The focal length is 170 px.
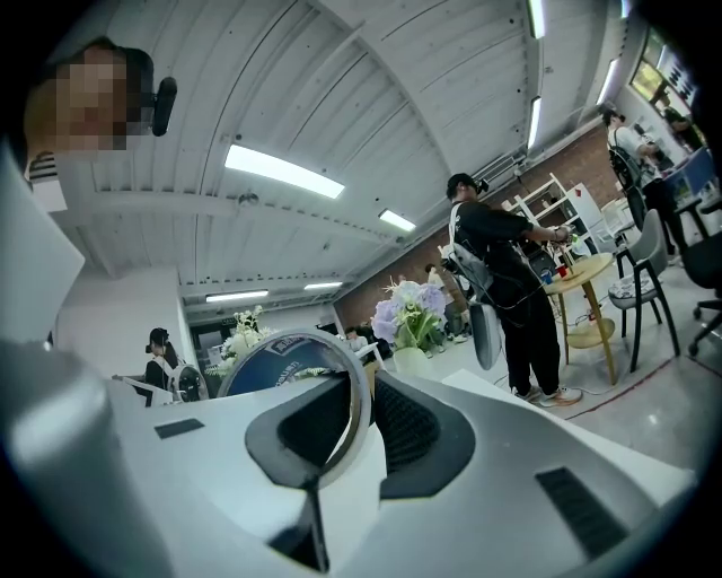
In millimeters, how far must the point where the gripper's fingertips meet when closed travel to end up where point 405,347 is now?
198

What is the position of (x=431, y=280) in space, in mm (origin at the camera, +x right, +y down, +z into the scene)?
(1424, -163, 3355)

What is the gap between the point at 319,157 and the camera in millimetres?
1623

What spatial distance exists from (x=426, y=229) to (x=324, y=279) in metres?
3.03

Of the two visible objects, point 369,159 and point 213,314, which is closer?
point 369,159

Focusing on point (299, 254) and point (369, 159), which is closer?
point (369, 159)

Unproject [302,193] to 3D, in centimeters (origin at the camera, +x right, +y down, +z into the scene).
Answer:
(-77.9, -124.9, 201.2)

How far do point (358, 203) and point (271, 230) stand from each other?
1.45 metres

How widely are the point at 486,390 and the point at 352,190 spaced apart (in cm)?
265.3

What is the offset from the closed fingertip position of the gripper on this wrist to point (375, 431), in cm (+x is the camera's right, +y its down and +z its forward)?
(4.1, 32.4, 26.4)

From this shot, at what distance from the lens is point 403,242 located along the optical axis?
14.466 feet

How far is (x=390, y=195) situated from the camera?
9.049 feet

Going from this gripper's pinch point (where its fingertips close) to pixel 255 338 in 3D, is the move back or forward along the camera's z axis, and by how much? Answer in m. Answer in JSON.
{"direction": "forward", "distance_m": 0.278}

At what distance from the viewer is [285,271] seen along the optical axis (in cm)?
364.0

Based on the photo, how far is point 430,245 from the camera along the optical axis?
4.04 meters

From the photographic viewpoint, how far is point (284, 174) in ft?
4.18

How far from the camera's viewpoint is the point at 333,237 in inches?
127.91

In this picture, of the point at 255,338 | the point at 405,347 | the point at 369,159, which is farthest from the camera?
the point at 369,159

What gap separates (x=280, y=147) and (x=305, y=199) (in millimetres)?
821

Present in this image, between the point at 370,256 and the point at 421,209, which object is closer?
the point at 421,209

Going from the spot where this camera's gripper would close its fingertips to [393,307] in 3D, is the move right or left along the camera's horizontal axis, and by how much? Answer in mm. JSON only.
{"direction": "right", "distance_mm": 58}

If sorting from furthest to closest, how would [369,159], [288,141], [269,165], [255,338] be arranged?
[369,159] > [288,141] > [269,165] > [255,338]

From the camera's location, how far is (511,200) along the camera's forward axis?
2.66m

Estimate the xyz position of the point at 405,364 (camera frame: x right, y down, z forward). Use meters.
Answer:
(0.075, 0.130, 0.275)

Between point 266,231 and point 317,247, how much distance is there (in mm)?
1155

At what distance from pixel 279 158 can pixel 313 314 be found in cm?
447.9

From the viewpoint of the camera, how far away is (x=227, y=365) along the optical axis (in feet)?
1.23
